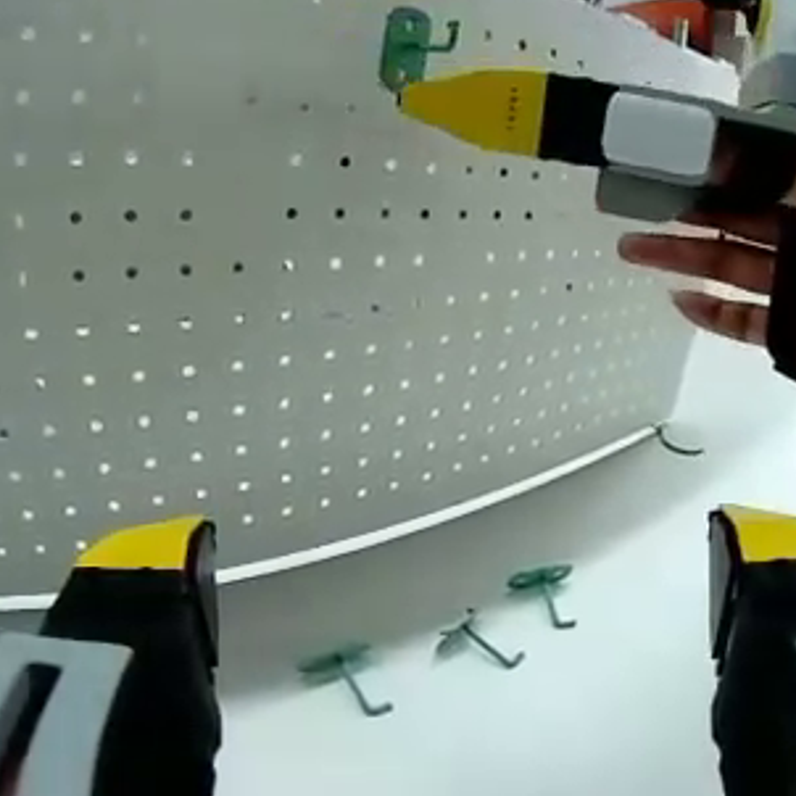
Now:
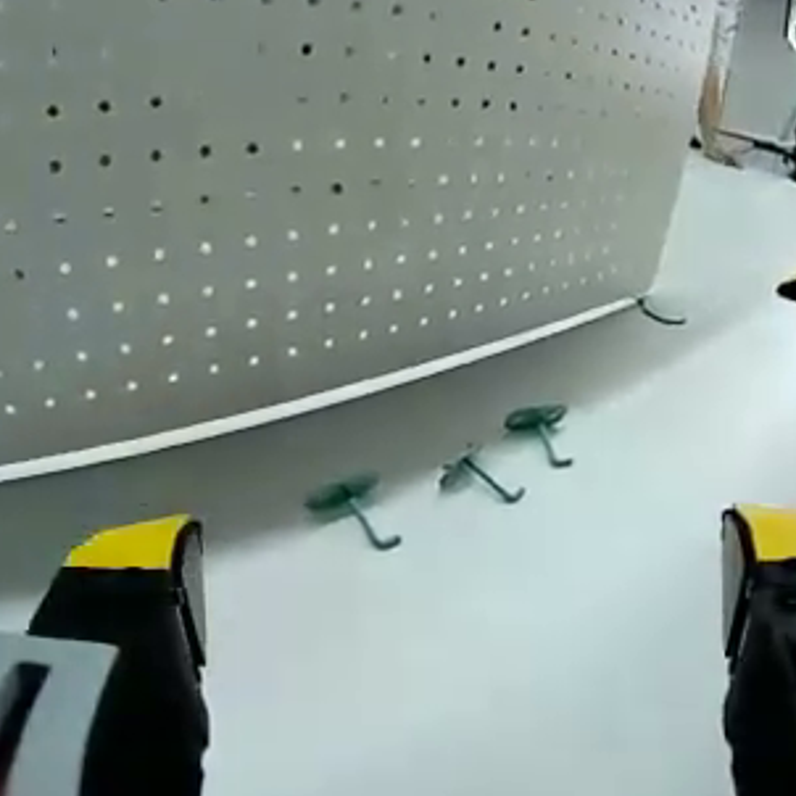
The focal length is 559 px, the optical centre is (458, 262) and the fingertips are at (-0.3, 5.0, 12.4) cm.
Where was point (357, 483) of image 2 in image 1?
[349, 650]
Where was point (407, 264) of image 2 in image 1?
[411, 389]
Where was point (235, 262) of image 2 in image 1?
[225, 387]
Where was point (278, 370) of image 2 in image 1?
[270, 499]
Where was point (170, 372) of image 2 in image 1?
[158, 496]
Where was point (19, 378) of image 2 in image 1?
[10, 512]
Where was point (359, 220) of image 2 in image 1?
[358, 344]
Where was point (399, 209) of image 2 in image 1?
[402, 331]
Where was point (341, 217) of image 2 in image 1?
[339, 342]
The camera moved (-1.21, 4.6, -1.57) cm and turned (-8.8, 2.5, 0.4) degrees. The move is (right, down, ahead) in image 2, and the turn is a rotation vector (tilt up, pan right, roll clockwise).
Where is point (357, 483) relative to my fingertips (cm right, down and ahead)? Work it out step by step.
Same point in image 1: (349, 650)
Lens distortion: too large to triangulate
Depth by eye ≈ 29.2 cm
Right of the camera ≈ -5.7 cm
Down from the camera ≈ 12.4 cm
From the fingertips = (right, down, depth) − fingertips = (-5.7, 12.4, 29.2) − (-0.3, 5.0, 12.4) = (-5.4, 7.4, 16.8) cm
Is that point where the fingertips would close? no
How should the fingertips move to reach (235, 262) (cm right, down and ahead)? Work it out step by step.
Same point in image 1: (225, 387)
Lens distortion: too large to triangulate
Depth by eye ≈ 28.9 cm
Right of the camera ≈ -12.2 cm
Down from the camera ≈ 0.0 cm
From the fingertips = (right, down, depth) − fingertips = (-12.2, 0.0, 28.9) − (-0.3, 5.0, 12.4) = (-11.9, -5.0, 16.5) cm
Is that point where the fingertips would close? no
